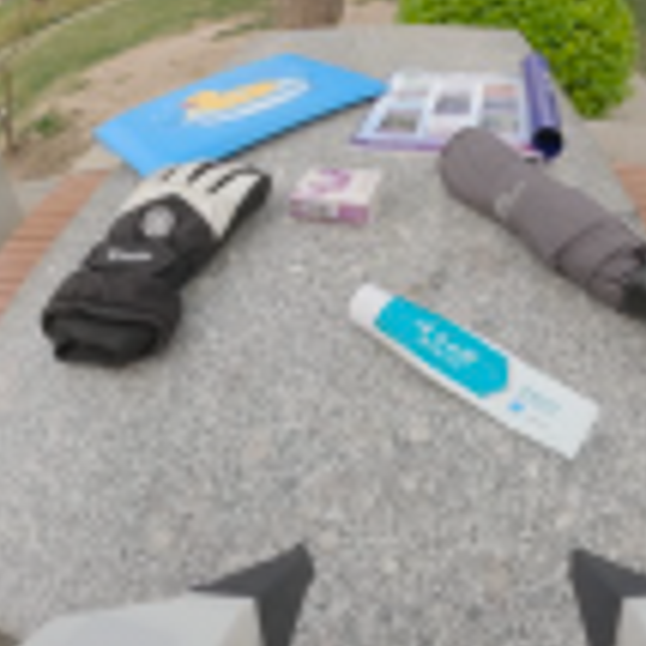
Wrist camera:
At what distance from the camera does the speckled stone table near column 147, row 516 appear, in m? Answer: 0.277
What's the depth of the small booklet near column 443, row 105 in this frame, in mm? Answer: 613
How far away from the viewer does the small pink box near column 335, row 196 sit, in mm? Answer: 443
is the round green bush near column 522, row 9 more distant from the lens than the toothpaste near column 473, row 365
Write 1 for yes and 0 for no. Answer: 1
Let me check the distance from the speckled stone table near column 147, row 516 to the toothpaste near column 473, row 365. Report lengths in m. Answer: 0.212
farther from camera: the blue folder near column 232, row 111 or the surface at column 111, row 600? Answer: blue folder near column 232, row 111
